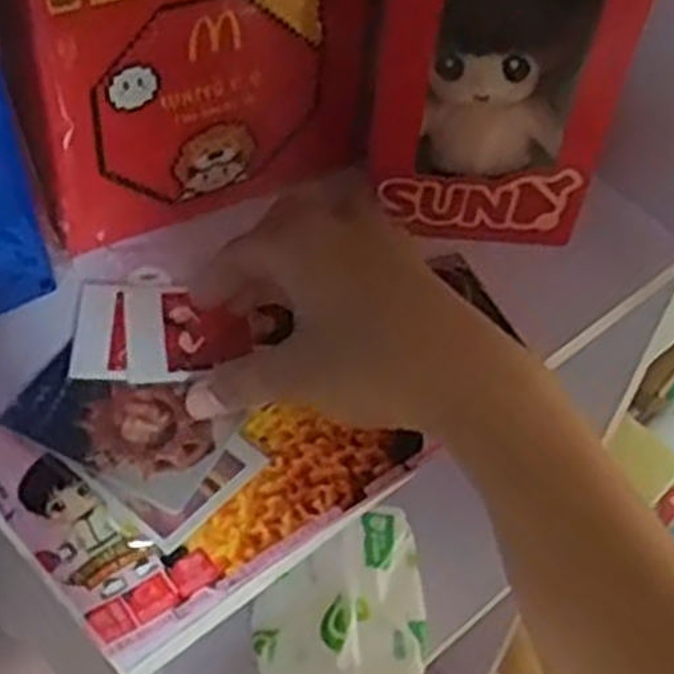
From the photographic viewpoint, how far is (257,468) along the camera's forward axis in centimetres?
41.2

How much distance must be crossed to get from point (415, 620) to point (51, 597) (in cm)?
50.6

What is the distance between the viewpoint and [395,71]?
42.6cm

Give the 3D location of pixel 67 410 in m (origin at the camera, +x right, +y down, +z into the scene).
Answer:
(-0.108, 0.029, 0.417)

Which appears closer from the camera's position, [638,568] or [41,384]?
[638,568]

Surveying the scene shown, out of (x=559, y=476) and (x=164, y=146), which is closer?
(x=559, y=476)

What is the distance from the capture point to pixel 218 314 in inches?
17.79

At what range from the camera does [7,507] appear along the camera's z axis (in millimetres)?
392

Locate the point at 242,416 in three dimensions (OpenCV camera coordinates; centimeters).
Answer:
(-3.8, 3.2, 42.3)

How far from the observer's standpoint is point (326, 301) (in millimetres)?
358

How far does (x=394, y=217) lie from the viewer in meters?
0.480

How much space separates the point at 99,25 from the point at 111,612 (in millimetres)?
216

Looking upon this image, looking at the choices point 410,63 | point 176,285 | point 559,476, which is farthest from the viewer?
point 176,285

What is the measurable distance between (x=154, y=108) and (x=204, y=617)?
206 millimetres

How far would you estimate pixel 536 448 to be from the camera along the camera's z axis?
334 mm

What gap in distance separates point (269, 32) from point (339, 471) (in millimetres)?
186

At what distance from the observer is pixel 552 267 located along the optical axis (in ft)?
1.973

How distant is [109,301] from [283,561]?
0.144m

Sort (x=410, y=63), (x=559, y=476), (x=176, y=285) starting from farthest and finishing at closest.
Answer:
(x=176, y=285)
(x=410, y=63)
(x=559, y=476)

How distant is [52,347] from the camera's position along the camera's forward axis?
436mm

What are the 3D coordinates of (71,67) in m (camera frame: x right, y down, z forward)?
(-0.104, -0.105, 0.394)

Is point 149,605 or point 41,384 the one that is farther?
point 41,384

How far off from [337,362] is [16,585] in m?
0.179
